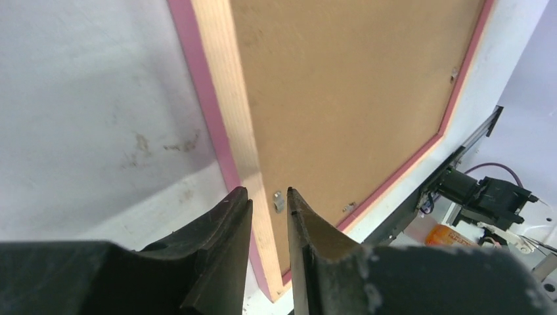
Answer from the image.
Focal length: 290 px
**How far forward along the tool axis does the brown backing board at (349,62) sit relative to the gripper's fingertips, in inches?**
3.8

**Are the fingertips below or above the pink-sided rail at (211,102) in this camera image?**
below

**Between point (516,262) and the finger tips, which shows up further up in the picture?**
the finger tips

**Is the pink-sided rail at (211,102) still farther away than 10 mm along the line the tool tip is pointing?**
yes

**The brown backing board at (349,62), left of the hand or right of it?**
right

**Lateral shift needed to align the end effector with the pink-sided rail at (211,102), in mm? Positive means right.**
-26

